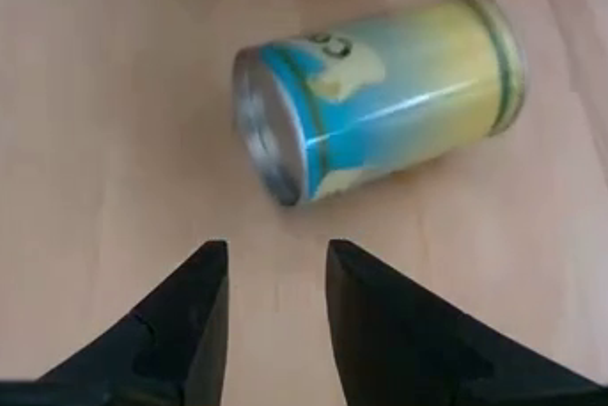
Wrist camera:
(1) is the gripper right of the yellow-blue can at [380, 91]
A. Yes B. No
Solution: B
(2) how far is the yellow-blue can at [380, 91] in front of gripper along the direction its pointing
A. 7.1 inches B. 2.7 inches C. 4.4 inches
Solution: C
